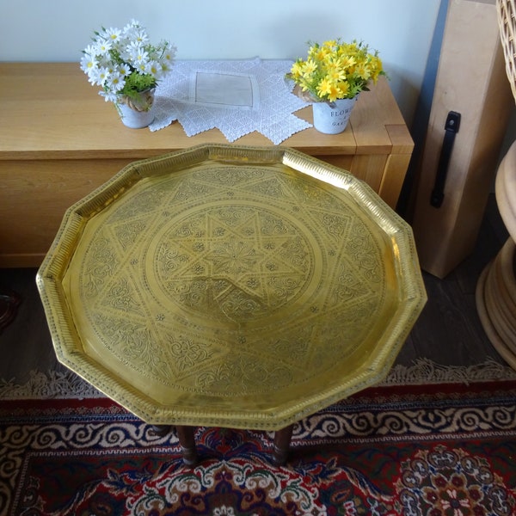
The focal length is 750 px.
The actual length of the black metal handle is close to 20 cm.
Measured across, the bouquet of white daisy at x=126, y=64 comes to 15 cm.
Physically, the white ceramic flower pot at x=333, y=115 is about 10 cm in length.
